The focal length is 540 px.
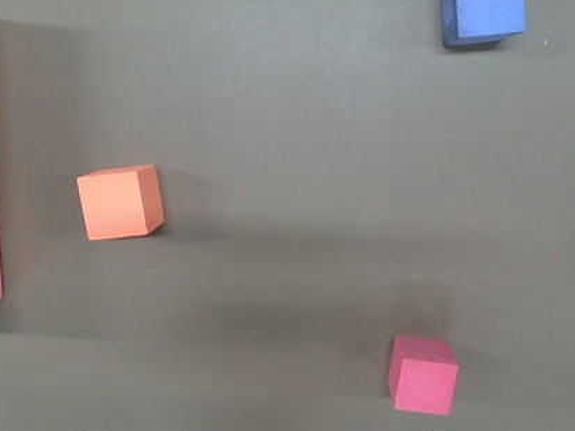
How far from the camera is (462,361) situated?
0.594 meters

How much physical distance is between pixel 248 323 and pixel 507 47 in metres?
0.393

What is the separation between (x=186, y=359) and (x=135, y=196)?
0.209 meters

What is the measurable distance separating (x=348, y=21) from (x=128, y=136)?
25.1cm

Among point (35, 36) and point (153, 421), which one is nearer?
point (35, 36)

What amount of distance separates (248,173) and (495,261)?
280 mm

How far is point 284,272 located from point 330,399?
0.163m

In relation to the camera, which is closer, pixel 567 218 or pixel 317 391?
pixel 567 218

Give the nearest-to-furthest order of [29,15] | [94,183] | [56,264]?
[94,183], [29,15], [56,264]

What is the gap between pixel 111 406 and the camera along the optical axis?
630 mm

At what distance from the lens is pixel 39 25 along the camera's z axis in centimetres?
55.1

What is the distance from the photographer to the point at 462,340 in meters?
0.589

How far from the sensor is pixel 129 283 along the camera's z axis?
599 millimetres

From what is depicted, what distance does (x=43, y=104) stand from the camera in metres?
0.566

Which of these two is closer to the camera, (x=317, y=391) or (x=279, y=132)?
(x=279, y=132)

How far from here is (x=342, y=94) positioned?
546 millimetres

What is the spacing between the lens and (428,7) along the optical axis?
20.71 inches

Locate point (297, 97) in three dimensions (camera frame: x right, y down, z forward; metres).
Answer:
(0.010, -0.118, 0.550)

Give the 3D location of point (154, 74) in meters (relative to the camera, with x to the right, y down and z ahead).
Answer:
(-0.134, -0.142, 0.554)

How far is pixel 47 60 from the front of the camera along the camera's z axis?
21.94 inches

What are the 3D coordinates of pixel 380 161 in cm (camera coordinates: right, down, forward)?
(9.6, -5.5, 55.7)

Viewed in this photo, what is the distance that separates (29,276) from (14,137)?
0.152 meters

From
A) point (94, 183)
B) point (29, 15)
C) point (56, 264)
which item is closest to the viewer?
point (94, 183)
